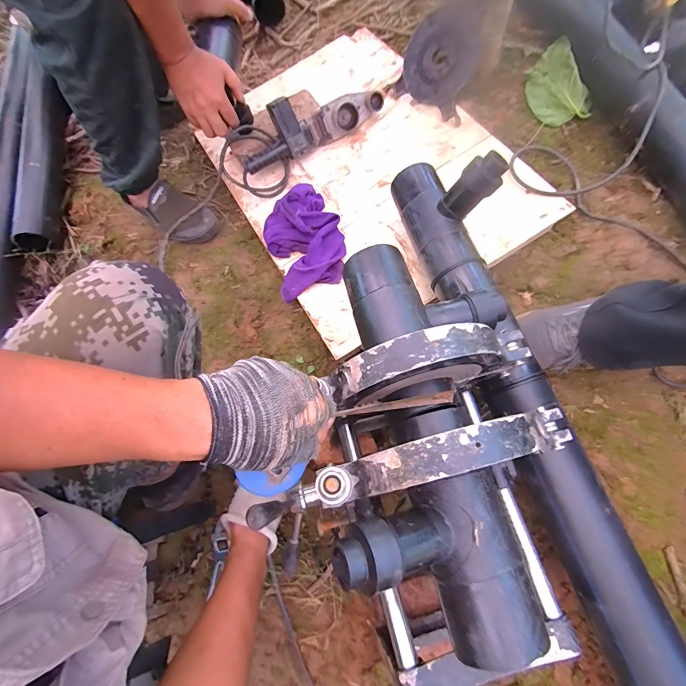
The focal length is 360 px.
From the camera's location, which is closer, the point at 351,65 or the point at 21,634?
the point at 21,634

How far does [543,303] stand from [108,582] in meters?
0.753

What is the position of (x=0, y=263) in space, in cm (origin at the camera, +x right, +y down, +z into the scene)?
(-81.1, -18.8, 84.3)

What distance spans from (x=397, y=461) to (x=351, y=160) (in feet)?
2.420

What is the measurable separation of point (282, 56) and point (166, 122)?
15.14 inches

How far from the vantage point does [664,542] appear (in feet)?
1.770

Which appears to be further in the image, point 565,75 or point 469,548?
point 565,75

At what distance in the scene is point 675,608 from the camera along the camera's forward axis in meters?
0.515

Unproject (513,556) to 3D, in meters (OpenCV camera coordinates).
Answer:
(0.160, 0.201, 0.334)

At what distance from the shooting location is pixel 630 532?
54.9 cm

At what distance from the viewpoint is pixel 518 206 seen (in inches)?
27.51

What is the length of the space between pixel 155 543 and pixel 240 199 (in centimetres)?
75.3

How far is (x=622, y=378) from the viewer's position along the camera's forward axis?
2.018 feet

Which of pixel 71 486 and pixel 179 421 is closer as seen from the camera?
pixel 179 421

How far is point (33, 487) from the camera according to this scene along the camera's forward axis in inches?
13.78

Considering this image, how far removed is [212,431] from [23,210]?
0.991m

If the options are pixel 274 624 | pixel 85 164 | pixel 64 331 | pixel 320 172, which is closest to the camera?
pixel 64 331

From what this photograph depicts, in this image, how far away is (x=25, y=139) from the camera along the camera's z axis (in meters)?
0.992

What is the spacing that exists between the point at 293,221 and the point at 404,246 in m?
0.232

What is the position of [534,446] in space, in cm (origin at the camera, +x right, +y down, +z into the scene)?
(17.5, 9.4, 32.4)

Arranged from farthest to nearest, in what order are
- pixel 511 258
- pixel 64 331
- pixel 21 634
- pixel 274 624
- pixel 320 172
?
pixel 320 172 → pixel 511 258 → pixel 274 624 → pixel 64 331 → pixel 21 634

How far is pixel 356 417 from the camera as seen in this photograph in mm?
512

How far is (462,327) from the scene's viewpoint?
0.357 metres
